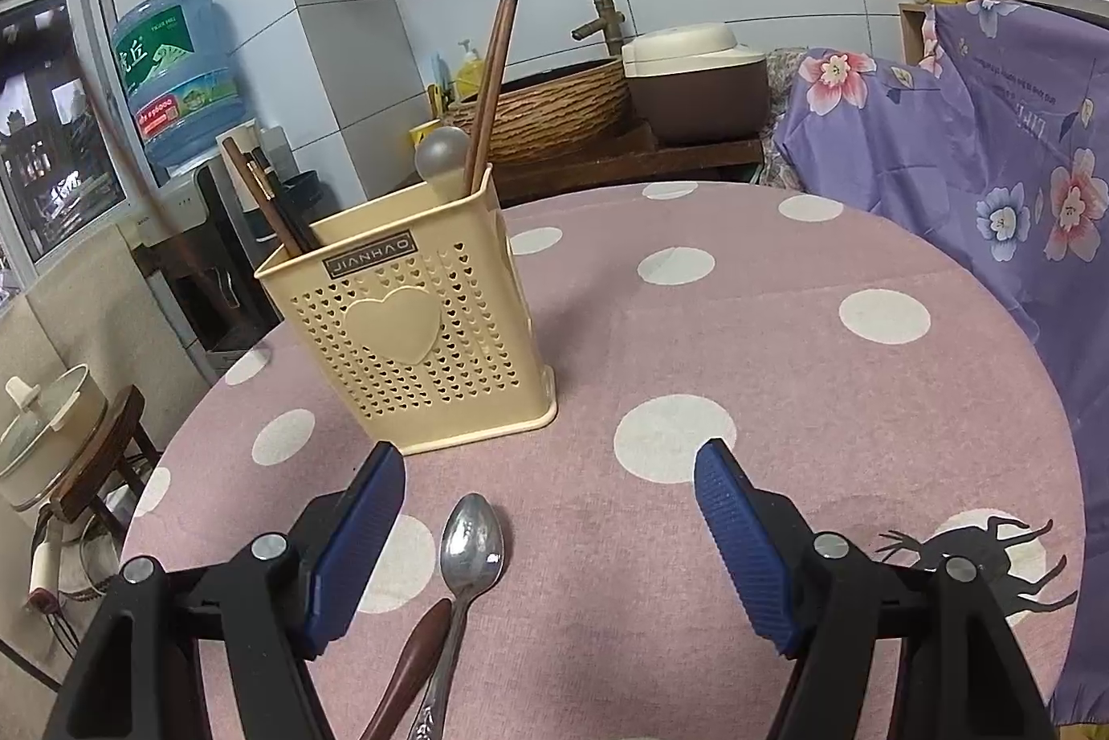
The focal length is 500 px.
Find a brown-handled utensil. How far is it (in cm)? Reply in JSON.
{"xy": [401, 680], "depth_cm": 17.3}
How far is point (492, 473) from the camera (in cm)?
28.9
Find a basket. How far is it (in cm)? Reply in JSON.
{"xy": [409, 334], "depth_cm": 26.9}
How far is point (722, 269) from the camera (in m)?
0.409
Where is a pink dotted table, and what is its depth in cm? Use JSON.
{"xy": [790, 378], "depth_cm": 28.1}
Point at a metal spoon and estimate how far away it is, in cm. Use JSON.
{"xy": [461, 587], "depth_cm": 21.9}
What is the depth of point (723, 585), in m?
0.188
